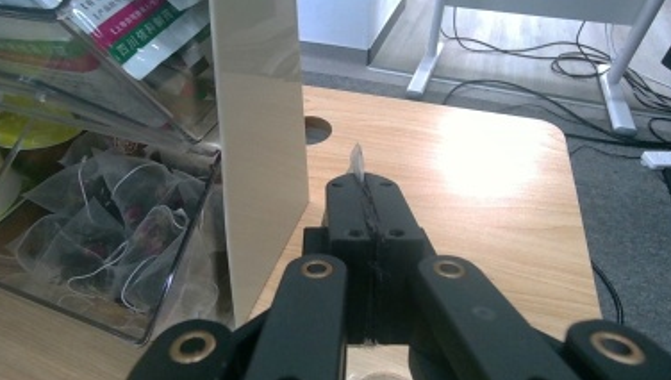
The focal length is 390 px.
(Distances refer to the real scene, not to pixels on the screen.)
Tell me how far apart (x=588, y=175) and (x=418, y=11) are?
4.668 ft

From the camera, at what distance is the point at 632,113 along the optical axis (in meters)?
1.521

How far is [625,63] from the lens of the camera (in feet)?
5.080

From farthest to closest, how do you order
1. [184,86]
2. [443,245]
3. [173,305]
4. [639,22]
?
1. [639,22]
2. [443,245]
3. [173,305]
4. [184,86]

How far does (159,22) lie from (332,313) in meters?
0.134

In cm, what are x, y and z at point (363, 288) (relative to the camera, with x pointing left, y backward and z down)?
(-0.6, -8.2, 2.1)

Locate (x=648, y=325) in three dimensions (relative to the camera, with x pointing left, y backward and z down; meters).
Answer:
(-0.735, -0.930, 0.319)

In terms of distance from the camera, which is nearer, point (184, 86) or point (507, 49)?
point (184, 86)

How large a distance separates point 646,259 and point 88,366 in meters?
1.283

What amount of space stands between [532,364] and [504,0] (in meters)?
1.802

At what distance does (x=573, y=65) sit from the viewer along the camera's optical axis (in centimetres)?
178.1

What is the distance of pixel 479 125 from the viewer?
40.2 cm

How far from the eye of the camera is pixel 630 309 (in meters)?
0.958

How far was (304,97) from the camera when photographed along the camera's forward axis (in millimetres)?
446

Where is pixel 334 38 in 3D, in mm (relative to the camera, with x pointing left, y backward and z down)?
(5, -1784, -703)

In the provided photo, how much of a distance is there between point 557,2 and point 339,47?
0.884 meters

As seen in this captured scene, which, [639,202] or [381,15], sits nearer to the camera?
[639,202]

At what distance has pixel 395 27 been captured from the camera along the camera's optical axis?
2.090 m

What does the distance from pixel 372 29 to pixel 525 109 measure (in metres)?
0.752

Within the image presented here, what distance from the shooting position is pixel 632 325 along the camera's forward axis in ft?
3.054

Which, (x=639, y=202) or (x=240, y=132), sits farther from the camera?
(x=639, y=202)

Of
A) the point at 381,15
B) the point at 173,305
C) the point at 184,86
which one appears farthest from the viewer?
the point at 381,15

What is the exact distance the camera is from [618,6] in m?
1.416
